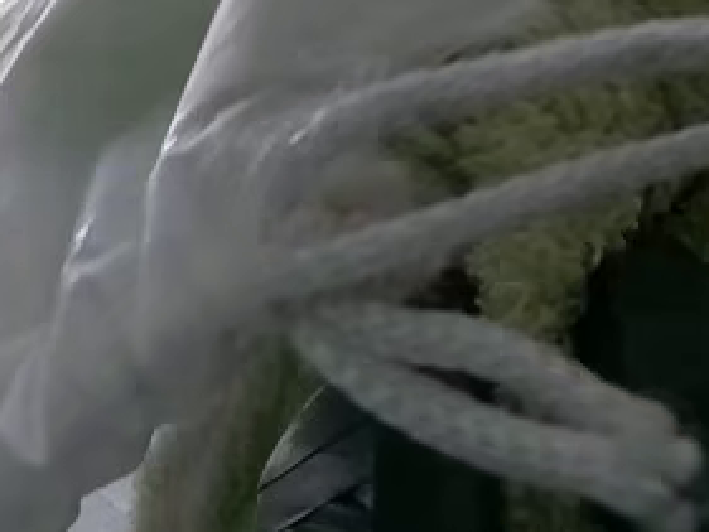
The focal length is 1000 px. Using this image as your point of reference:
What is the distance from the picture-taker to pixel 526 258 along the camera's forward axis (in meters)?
0.067

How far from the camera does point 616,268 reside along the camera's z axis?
0.236 feet

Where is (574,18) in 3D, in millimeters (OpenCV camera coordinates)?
(18, -20, 78)

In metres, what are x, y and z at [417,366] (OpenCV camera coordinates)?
(0.004, 0.006, 0.063)

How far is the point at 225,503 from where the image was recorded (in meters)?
0.087

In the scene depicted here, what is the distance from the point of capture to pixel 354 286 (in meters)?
0.065

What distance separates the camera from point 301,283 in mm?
66

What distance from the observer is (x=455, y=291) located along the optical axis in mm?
65

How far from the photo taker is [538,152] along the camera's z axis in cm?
7.1

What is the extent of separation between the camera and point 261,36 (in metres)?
0.075

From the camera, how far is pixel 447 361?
0.062 m

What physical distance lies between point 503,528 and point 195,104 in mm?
37

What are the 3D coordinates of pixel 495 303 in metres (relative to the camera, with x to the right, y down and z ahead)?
(0.009, 0.002, 0.065)
